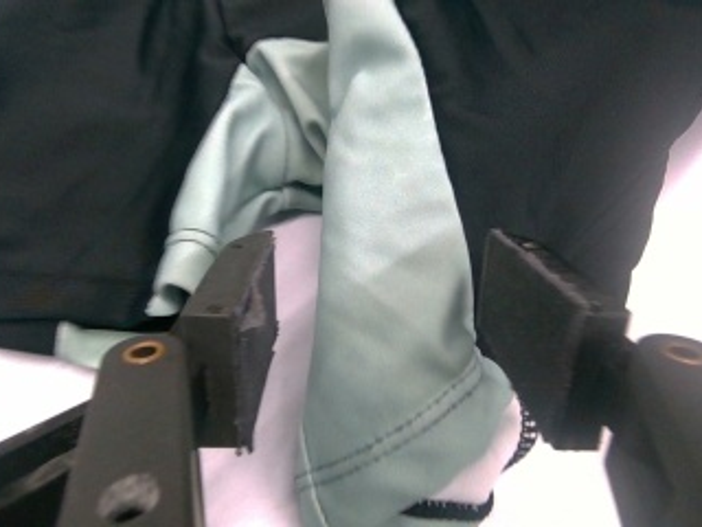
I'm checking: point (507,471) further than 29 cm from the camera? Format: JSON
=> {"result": false}
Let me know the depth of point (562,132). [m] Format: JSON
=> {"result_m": 0.156}
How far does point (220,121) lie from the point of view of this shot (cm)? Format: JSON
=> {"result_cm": 12.6}
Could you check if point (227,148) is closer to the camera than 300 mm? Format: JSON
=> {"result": true}
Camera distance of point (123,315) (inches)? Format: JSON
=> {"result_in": 4.9}
